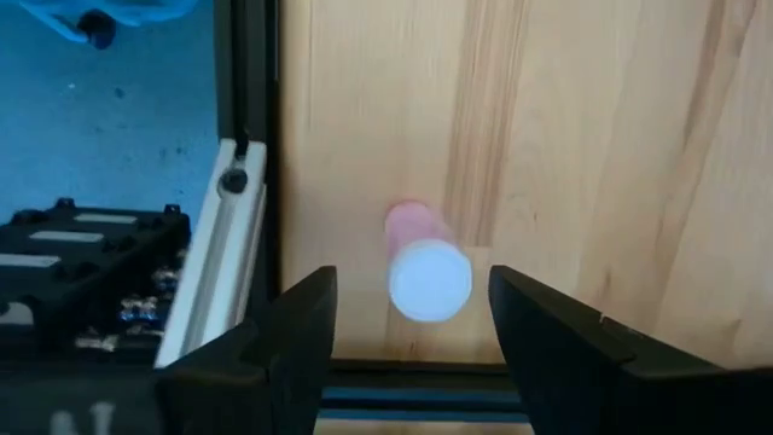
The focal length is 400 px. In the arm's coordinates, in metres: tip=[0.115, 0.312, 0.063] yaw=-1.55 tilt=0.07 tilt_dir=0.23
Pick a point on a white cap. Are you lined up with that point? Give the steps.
White cap: at (425, 272)
Where the gripper would land: (419, 276)
Gap right in the picture: about 0.001 m
Gap up in the picture: about 0.001 m
Picture right, in the arm's axes = (cos(yaw), sin(yaw)) = (cos(-1.55), sin(-1.55)) = (0.021, -1.000)
Picture up, in the arm's axes = (-sin(yaw), cos(yaw)) = (1.000, 0.021)
Move = gap right * picture right + gap up * picture up = 0.001 * (0.021, -1.000) + 0.001 * (1.000, 0.021) = (0.001, -0.001) m
New position = tip + move = (0.115, 0.312) + (0.001, -0.001) = (0.116, 0.311) m
Length of the move = sqrt(0.001^2 + (-0.001)^2) = 0.001 m
Lined up (within 0.02 m)? 0.001 < 0.02, so yes
